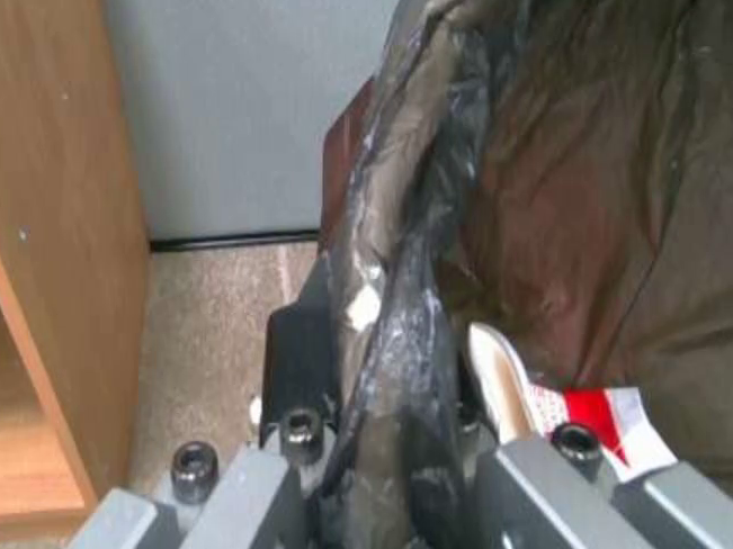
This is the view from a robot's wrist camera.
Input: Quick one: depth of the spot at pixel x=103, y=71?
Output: about 535 millimeters
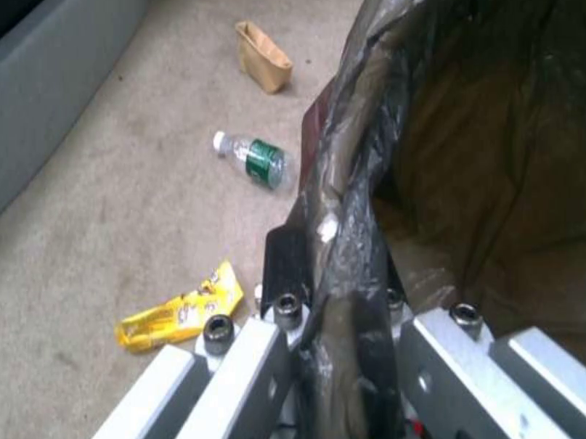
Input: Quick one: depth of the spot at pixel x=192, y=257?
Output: about 620 millimeters
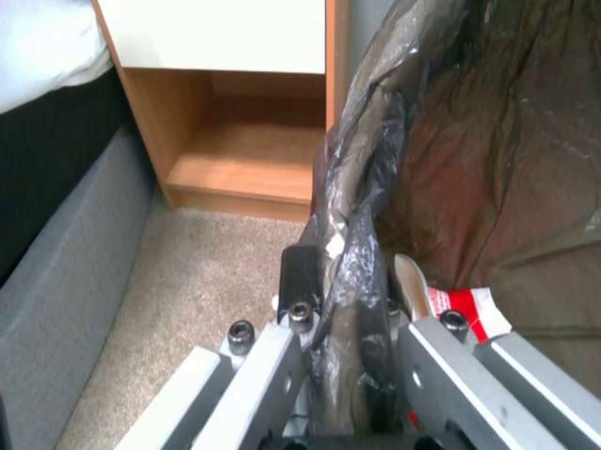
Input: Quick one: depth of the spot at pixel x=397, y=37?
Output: about 134 millimeters
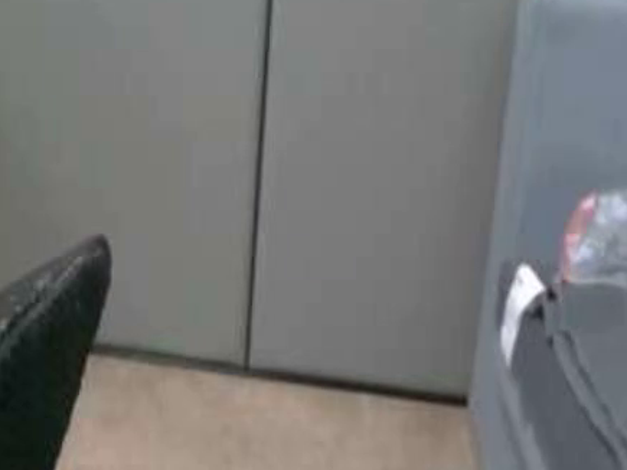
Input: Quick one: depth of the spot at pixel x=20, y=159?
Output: about 1278 millimeters
